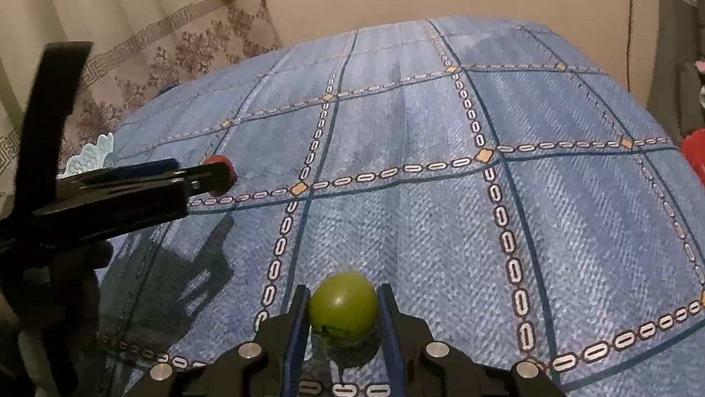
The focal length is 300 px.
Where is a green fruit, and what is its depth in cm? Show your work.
Pixel: (344, 305)
Opposite edges: (343, 272), (343, 346)
Size in pixels = 346 - 272 = 74 px
Physical size ≈ 2.8 cm
Depth = focal length * physical size / size in pixels = 300 * 2.8 / 74 = 11.4 cm
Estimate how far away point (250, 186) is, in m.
0.23
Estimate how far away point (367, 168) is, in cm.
20.1
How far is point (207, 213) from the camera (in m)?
0.22
